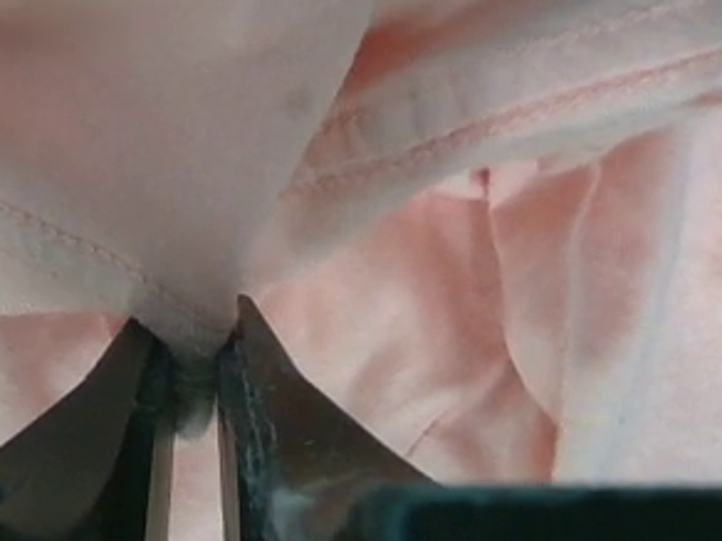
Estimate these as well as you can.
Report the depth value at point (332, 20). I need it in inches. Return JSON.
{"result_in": 5.8}

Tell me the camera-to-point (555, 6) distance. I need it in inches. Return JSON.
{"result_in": 6.0}

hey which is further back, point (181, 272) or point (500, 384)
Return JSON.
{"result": "point (500, 384)"}

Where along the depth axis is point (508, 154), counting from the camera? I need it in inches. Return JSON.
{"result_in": 6.3}

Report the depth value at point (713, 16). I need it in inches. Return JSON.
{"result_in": 6.2}

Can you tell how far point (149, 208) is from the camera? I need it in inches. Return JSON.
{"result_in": 5.6}

